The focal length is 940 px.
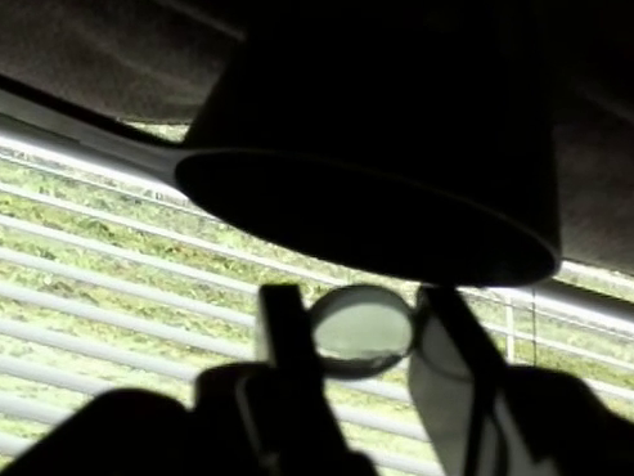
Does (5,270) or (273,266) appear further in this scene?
(273,266)

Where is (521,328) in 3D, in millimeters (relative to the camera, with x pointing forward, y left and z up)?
(638, -130, -59)

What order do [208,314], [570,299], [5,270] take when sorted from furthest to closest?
[570,299] → [208,314] → [5,270]

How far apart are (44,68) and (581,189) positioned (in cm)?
14.8

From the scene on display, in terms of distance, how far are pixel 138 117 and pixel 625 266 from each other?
158mm

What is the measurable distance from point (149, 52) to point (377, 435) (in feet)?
1.309

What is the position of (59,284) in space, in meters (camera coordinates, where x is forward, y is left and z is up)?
(0.500, 0.140, -0.026)

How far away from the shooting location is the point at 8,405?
0.460 m

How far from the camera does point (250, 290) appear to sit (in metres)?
0.550

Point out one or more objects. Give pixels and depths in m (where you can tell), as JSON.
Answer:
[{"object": "dark measuring cup", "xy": [382, 117], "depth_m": 0.196}, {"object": "small clear glass bead", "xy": [363, 333]}]

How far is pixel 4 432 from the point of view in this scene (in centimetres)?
45.6

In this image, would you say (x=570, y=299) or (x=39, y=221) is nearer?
(x=39, y=221)

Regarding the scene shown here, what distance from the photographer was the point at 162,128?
31.7 cm

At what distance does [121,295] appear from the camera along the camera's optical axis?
514 mm

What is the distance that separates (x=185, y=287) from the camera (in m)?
0.533

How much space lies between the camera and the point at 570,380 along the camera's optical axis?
0.449ft

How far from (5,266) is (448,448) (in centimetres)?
38.8

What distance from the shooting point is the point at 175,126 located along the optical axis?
31.7cm
